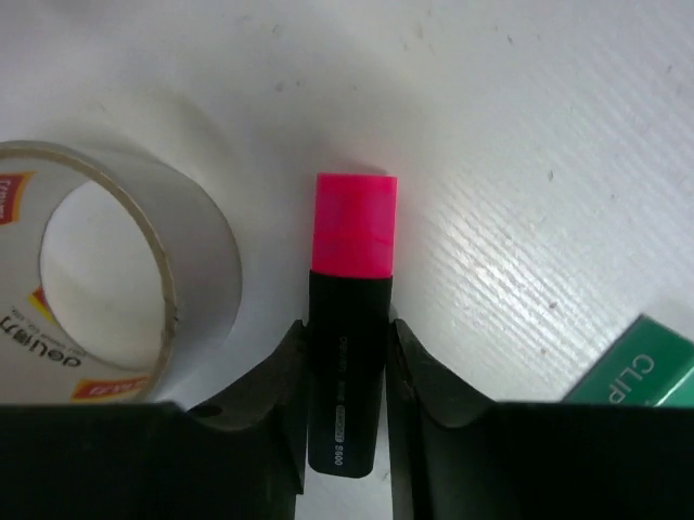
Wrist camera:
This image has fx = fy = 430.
If the tape located at (45, 367) is nudged a bit to the right in the camera view, does the horizontal gap between it and the pink highlighter located at (350, 282) shrink?
Answer: yes
Where should a text box go to avoid covering the tape located at (45, 367), left or right?
Answer: right
